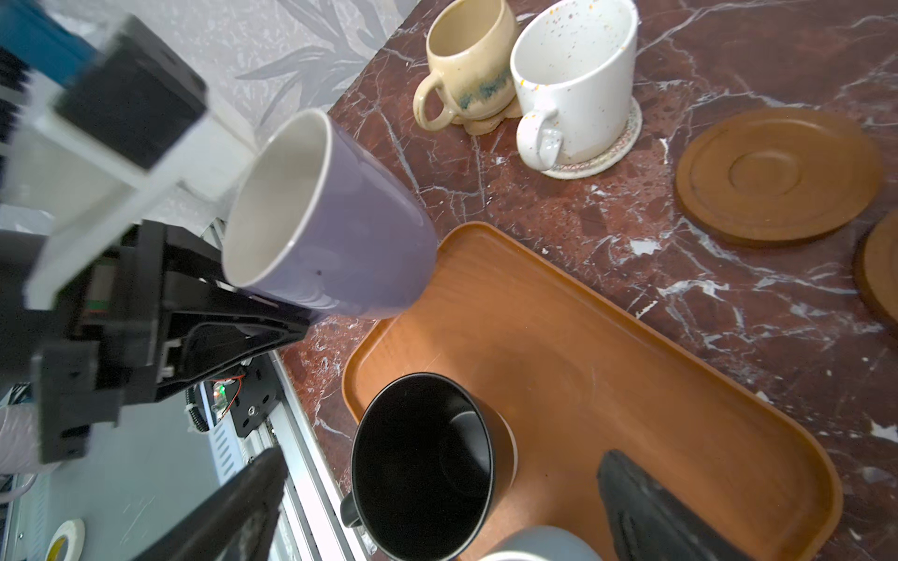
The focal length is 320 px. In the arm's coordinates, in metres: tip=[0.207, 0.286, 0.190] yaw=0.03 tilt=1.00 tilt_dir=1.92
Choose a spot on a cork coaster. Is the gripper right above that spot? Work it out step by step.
Cork coaster: at (778, 176)
Spot straight below the gripper: (538, 453)
Offset right in the picture ≈ 0.198 m
Offset up in the picture ≈ 0.169 m
Picture right, in the arm's axes = (cos(yaw), sin(yaw)) = (cos(0.03), sin(0.03)) = (1.000, 0.030)
Picture up, in the arm's axes = (-sin(yaw), cos(yaw)) = (-0.030, 1.000)
Move = offset right × picture right + offset up × picture up = 0.198 × (1.000, 0.030) + 0.169 × (-0.030, 1.000) = (0.193, 0.175) m
Goal = tip + move = (0.207, 0.286) + (0.193, 0.175) = (0.400, 0.461) m
Distance to move = √(0.193² + 0.175²) = 0.261 m
Lined up (within 0.02 m)? 0.261 ≥ 0.02, so no
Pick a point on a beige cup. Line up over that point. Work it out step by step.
Beige cup: at (456, 59)
Spot straight below the gripper: (538, 453)
Offset right in the picture ≈ -0.012 m
Offset up in the picture ≈ 0.321 m
Picture right, in the arm's axes = (cos(yaw), sin(yaw)) = (cos(0.03), sin(0.03)) = (1.000, 0.030)
Picture up, in the arm's axes = (-sin(yaw), cos(yaw)) = (-0.030, 1.000)
Move = offset right × picture right + offset up × picture up = -0.012 × (1.000, 0.030) + 0.321 × (-0.030, 1.000) = (-0.022, 0.321) m
Goal = tip + move = (0.207, 0.286) + (-0.022, 0.321) = (0.185, 0.607) m
Distance to move = √((-0.022)² + 0.321²) = 0.322 m
Lined up already (within 0.02 m)? 0.322 ≥ 0.02, so no
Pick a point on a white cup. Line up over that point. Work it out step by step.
White cup: at (575, 47)
Spot straight below the gripper: (538, 453)
Offset right in the picture ≈ 0.090 m
Offset up in the picture ≈ 0.302 m
Picture right, in the arm's axes = (cos(yaw), sin(yaw)) = (cos(0.03), sin(0.03)) = (1.000, 0.030)
Picture up, in the arm's axes = (-sin(yaw), cos(yaw)) = (-0.030, 1.000)
Move = offset right × picture right + offset up × picture up = 0.090 × (1.000, 0.030) + 0.302 × (-0.030, 1.000) = (0.081, 0.305) m
Goal = tip + move = (0.207, 0.286) + (0.081, 0.305) = (0.288, 0.591) m
Distance to move = √(0.081² + 0.305²) = 0.316 m
Lined up already (within 0.02 m)? 0.316 ≥ 0.02, so no
